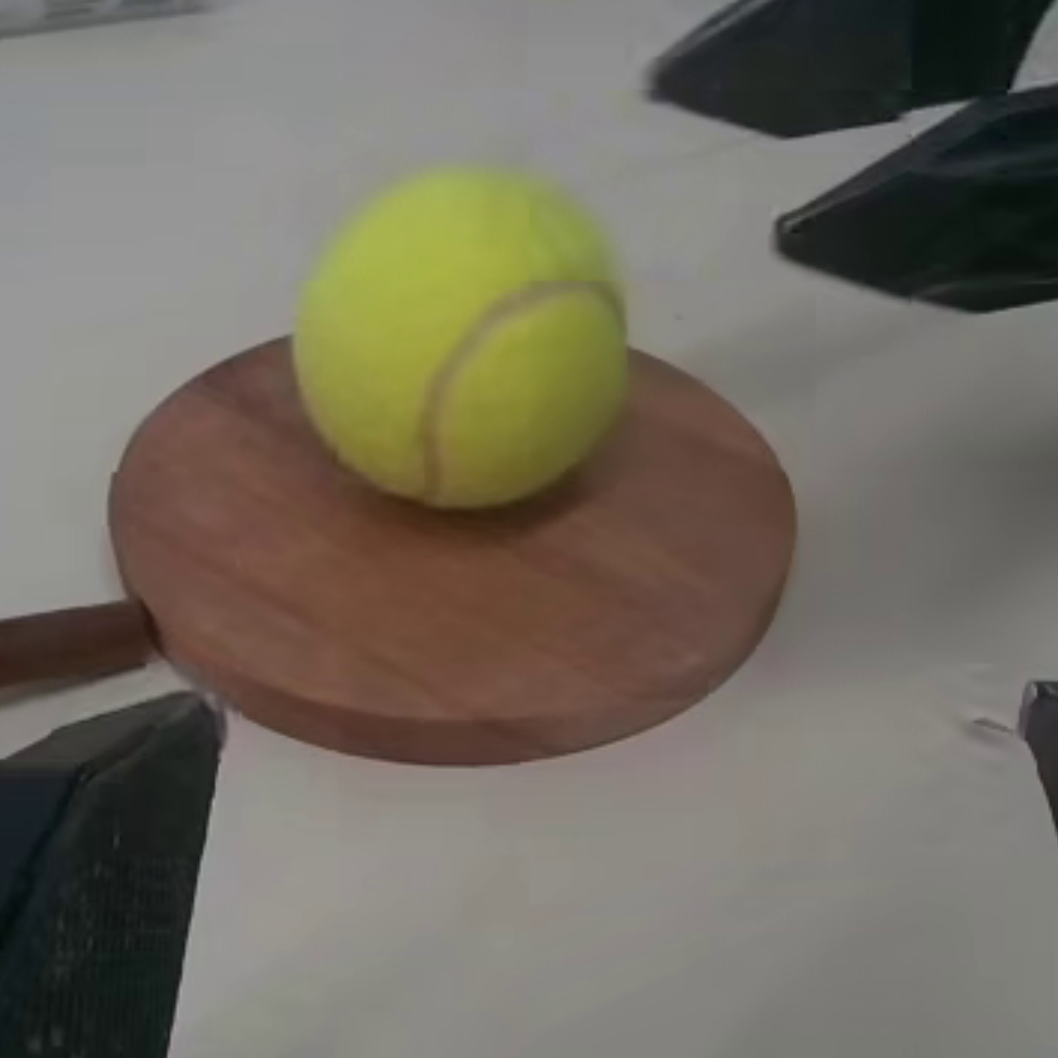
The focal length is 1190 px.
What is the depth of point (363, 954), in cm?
17.6
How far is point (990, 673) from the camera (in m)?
0.225
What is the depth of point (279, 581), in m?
0.222
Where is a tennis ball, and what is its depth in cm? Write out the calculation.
Location: (461, 336)
Endpoints: (460, 168), (460, 506)
Apparent size = 506 - 168 = 338 px
Actual size ≈ 6.2 cm
Distance = focal length × actual size / apparent size = 1190 × 6.2 / 338 = 21.8 cm
